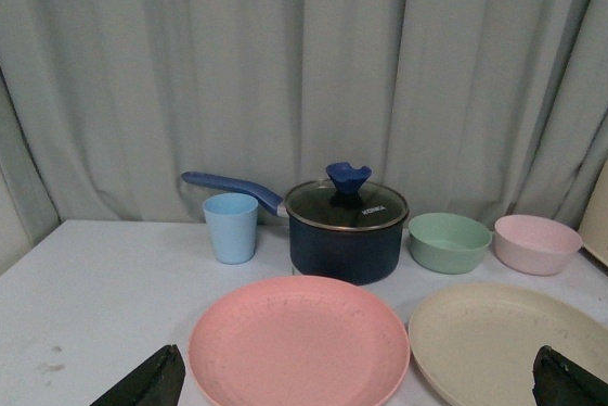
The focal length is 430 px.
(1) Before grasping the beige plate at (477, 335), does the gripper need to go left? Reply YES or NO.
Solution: NO.
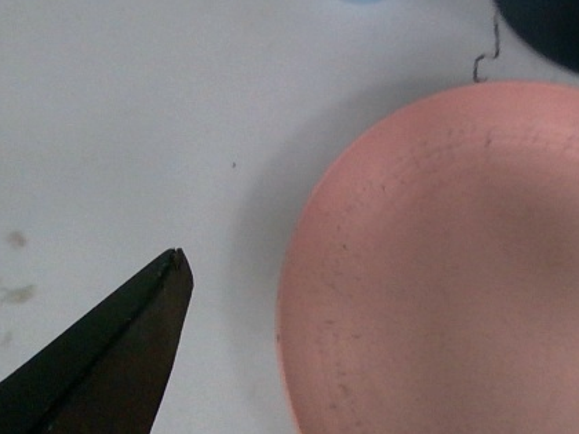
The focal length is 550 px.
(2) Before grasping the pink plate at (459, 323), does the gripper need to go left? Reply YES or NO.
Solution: NO.
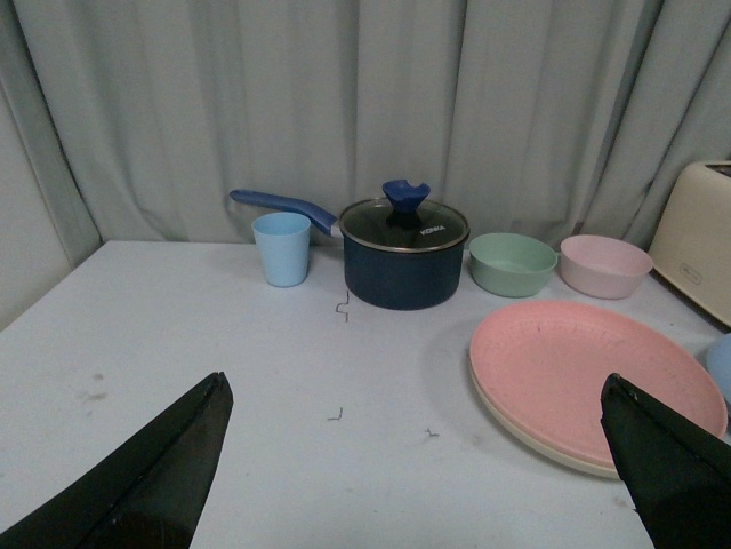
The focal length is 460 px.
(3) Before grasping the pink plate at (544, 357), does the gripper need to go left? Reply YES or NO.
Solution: NO.
